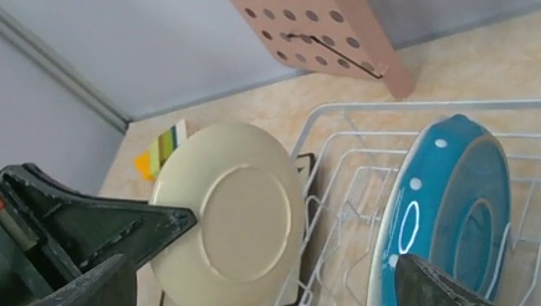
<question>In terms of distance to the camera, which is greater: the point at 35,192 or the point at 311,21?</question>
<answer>point at 311,21</answer>
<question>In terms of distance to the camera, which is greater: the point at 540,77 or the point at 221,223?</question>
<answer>point at 540,77</answer>
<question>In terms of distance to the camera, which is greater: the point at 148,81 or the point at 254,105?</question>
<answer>point at 148,81</answer>
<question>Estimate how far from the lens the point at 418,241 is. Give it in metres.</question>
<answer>0.319</answer>
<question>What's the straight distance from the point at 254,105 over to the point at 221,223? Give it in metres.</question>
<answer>0.488</answer>
